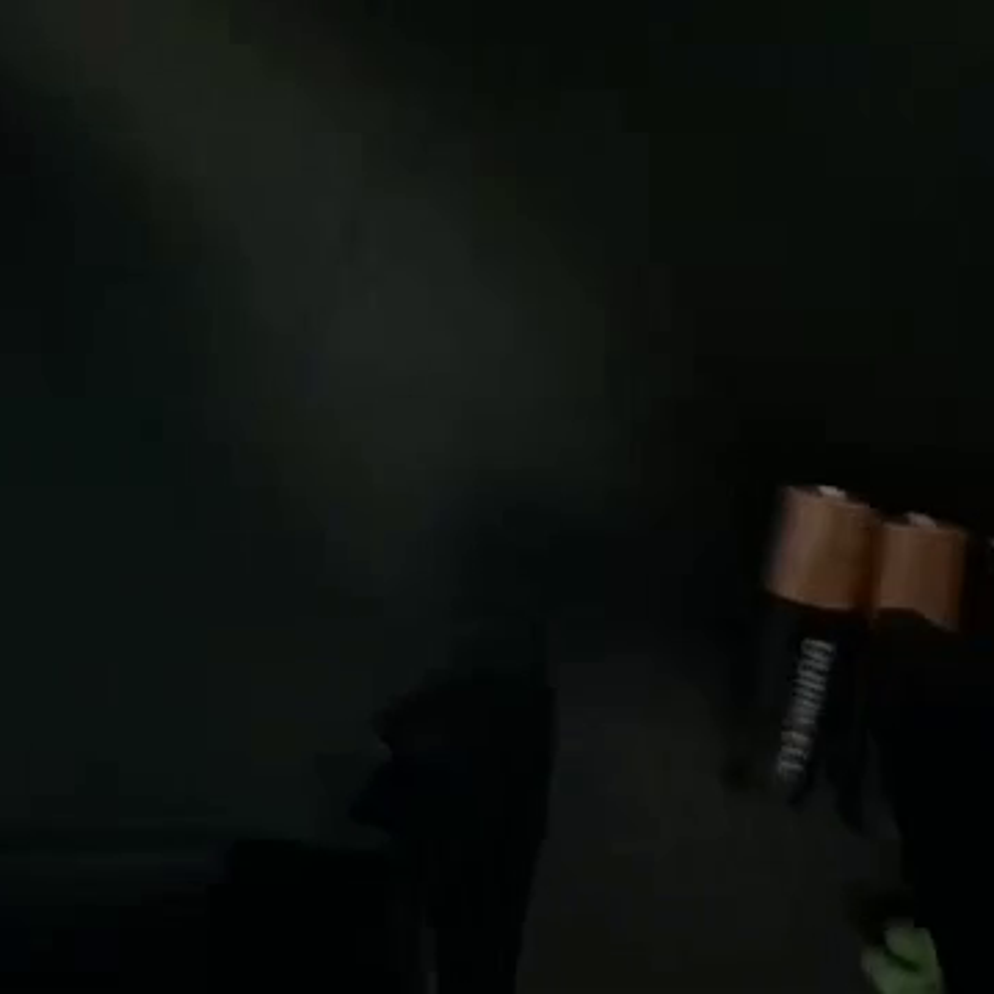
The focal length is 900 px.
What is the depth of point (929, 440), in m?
0.143
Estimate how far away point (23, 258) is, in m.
0.158
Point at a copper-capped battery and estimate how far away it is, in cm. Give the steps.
Pixel: (815, 578)
Edges: (812, 606), (835, 490)
Size in pixels = sqrt((835 - 812)^2 + (606 - 490)^2) = 118 px
Real size: about 1.8 cm
Distance = focal length * real size / size in pixels = 900 * 1.8 / 118 = 13.7 cm
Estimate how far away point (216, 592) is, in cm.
15.9
